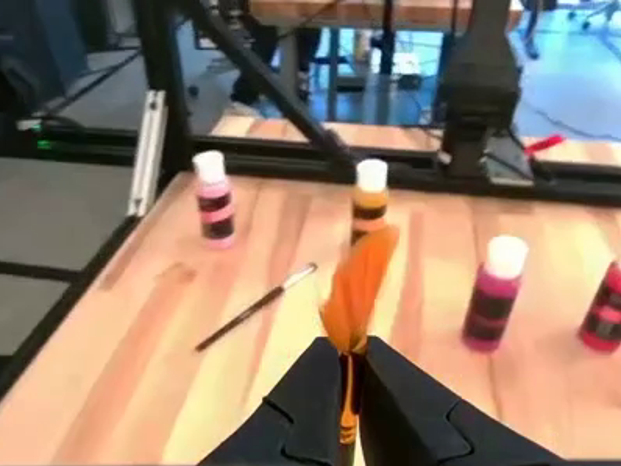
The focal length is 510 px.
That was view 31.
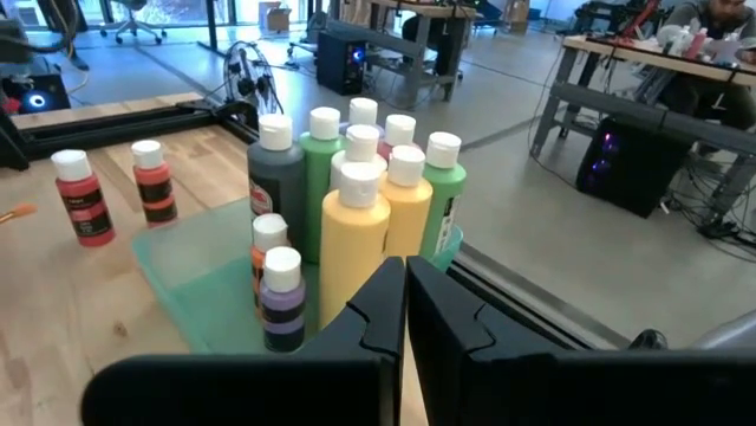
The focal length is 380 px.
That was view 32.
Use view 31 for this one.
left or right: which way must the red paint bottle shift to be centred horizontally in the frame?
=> left
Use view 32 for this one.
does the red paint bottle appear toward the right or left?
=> left
